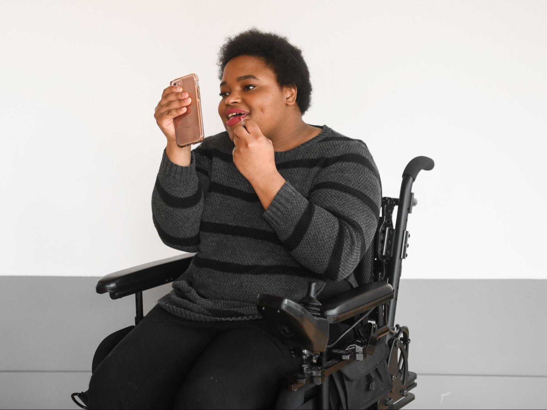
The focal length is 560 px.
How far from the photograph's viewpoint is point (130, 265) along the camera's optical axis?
2.22 meters

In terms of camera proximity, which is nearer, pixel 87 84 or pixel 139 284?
pixel 139 284

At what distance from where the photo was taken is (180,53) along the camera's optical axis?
2161 millimetres

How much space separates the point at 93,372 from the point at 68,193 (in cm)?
112

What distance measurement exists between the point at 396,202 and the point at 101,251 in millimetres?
1287

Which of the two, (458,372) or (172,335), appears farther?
(458,372)

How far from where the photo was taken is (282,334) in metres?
1.01

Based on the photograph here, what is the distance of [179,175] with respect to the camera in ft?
4.47

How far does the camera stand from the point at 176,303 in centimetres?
135

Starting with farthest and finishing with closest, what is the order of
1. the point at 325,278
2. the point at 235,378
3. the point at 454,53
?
the point at 454,53 > the point at 325,278 > the point at 235,378

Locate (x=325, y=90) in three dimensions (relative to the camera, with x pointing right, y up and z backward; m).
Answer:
(0.20, 0.44, -2.12)

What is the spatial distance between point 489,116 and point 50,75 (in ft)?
5.56

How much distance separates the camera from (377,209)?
1.31 meters

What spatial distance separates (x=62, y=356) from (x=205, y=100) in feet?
3.80

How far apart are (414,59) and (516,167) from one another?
1.85 feet

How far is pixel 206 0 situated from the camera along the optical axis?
7.08ft

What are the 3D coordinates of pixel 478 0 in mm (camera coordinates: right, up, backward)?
(761, 762, -2080)

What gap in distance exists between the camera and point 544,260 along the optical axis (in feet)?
7.06

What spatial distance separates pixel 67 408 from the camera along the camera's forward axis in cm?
210

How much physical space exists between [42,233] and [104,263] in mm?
275

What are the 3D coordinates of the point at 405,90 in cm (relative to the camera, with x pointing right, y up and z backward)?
(50, 43, -212)

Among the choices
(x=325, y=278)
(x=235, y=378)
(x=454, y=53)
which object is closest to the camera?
(x=235, y=378)

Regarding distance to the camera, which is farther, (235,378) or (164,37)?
(164,37)
